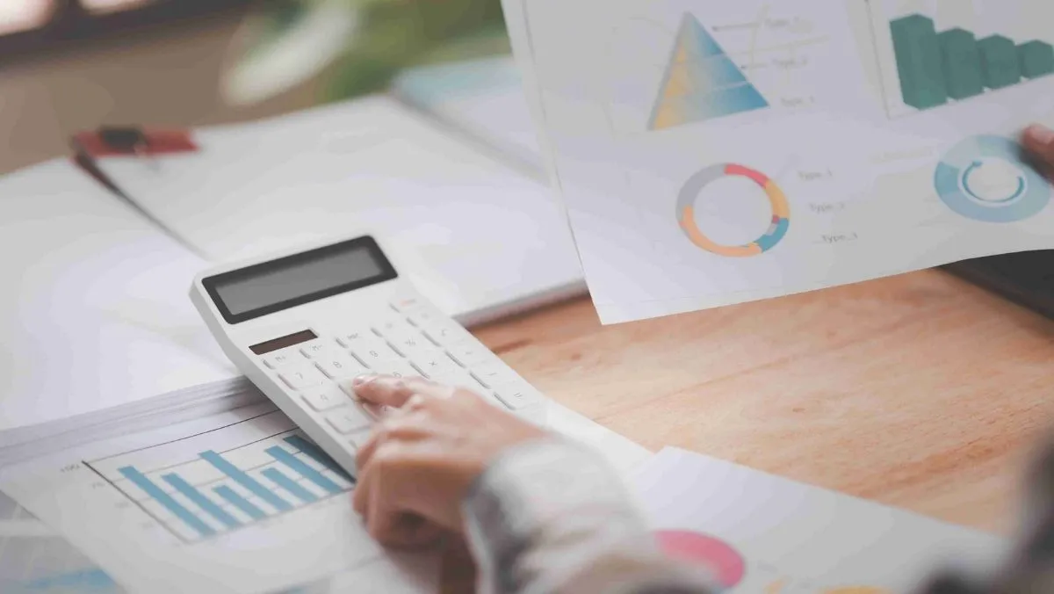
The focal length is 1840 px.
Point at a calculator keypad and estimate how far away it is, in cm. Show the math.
Position in the image: (397, 358)
Edge pixels: (267, 366), (522, 379)
Size in the image = √((522 − 267)² + (379 − 366)²) = 255 px
Real size ≈ 10.7 cm
Depth = focal length × real size ÷ size in the image = 1840 × 10.7 ÷ 255 = 77.2 cm
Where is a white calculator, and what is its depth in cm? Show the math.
Position in the image: (342, 337)
Edge pixels: (191, 293), (542, 398)
Size in the image = √((542 − 191)² + (398 − 293)²) = 366 px
Real size ≈ 15.7 cm
Depth = focal length × real size ÷ size in the image = 1840 × 15.7 ÷ 366 = 78.9 cm
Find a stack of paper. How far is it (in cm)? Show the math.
Position in the image: (373, 194)
Edge pixels: (104, 161), (571, 245)
Size in the image = √((571 − 104)² + (245 − 161)²) = 474 px
Real size ≈ 25.0 cm
Depth = focal length × real size ÷ size in the image = 1840 × 25.0 ÷ 474 = 97.0 cm
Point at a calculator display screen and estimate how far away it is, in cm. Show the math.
Position in the image: (299, 279)
Edge pixels: (212, 299), (386, 258)
Size in the image = √((386 − 212)² + (299 − 258)²) = 179 px
Real size ≈ 7.9 cm
Depth = focal length × real size ÷ size in the image = 1840 × 7.9 ÷ 179 = 81.2 cm
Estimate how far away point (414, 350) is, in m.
0.78
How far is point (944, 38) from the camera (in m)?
0.83
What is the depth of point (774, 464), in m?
0.72
